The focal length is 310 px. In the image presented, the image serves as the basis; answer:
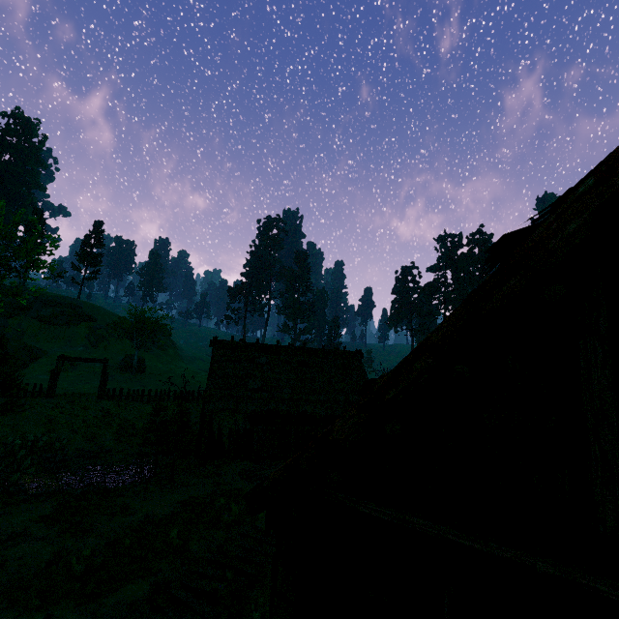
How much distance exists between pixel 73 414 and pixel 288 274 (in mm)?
59759

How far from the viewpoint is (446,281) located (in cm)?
7106

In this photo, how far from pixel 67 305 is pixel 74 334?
18.3 feet

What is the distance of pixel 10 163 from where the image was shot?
219ft

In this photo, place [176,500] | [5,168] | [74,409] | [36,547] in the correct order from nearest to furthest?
[36,547] → [176,500] → [74,409] → [5,168]

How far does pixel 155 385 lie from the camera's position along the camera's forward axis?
1618 inches

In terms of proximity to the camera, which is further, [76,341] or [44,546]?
[76,341]

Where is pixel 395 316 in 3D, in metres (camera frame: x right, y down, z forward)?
(20.02, 1.70, 72.38)

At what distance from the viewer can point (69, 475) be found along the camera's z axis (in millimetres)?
17000

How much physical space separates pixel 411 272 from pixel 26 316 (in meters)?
74.9

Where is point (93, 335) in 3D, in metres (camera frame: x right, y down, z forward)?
(-37.17, 4.41, 53.22)

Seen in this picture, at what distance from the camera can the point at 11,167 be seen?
67000 mm

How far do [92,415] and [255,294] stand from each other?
51.5 m

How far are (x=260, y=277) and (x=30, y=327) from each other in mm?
42557

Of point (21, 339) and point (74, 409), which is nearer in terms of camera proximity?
point (74, 409)

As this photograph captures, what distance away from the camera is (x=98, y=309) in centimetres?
5766

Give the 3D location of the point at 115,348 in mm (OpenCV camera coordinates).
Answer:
(-34069, 6882, 54375)

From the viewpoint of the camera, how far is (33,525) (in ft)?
31.2

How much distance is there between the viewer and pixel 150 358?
57.2m

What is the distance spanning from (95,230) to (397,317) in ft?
219

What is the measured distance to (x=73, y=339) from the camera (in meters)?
50.7

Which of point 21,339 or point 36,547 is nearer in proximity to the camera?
point 36,547

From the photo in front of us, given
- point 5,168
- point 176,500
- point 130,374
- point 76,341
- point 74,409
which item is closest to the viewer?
point 176,500
